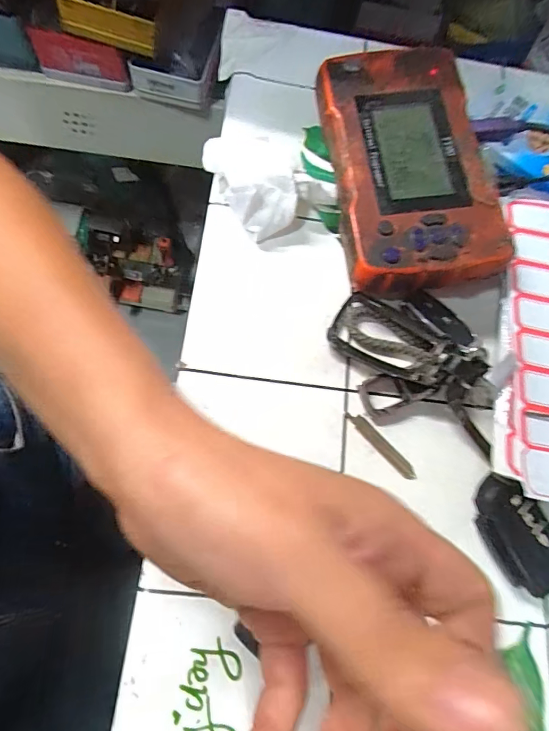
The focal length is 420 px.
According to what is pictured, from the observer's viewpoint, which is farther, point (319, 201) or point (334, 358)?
point (319, 201)

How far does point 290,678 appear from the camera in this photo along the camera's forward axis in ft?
0.426

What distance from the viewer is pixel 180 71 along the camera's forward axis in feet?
1.494

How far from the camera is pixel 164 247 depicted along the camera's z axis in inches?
36.11

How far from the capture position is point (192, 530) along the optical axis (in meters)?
0.107

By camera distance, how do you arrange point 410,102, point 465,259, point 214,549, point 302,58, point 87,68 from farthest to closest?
point 87,68 → point 302,58 → point 410,102 → point 465,259 → point 214,549

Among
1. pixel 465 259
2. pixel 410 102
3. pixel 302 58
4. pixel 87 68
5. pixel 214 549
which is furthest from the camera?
pixel 87 68

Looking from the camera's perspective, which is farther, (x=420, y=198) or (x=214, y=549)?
(x=420, y=198)

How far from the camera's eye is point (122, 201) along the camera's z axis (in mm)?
935

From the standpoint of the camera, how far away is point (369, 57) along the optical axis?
0.965 feet

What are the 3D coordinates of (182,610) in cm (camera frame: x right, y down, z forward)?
(-4.8, 12.7, 21.9)

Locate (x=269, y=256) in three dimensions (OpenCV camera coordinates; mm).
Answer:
(-3, -74, 289)

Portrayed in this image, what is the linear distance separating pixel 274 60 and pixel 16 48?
32.3cm

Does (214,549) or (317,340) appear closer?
(214,549)

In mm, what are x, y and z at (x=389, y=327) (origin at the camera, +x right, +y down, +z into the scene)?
(75, -25, 276)

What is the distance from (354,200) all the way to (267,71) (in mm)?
157

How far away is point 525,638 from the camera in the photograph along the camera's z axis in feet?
0.764

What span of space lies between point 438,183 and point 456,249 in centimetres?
4.8

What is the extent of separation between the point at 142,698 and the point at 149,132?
0.567 metres

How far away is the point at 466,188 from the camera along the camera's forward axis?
264 mm

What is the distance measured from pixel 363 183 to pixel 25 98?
470mm

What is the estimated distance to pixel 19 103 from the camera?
0.514 m

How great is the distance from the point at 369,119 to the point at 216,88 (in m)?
0.259
